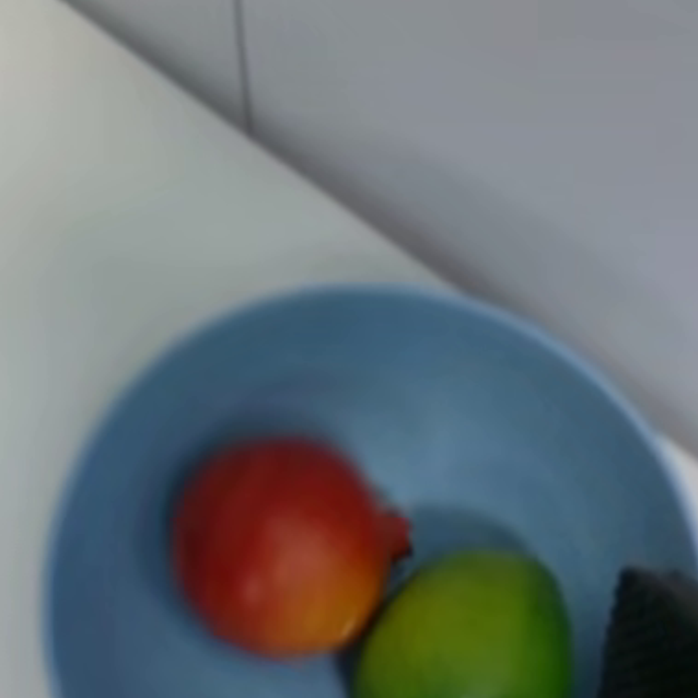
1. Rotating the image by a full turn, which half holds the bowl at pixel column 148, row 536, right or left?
left
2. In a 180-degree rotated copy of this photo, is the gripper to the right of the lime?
yes
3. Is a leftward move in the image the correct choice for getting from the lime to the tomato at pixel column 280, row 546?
yes
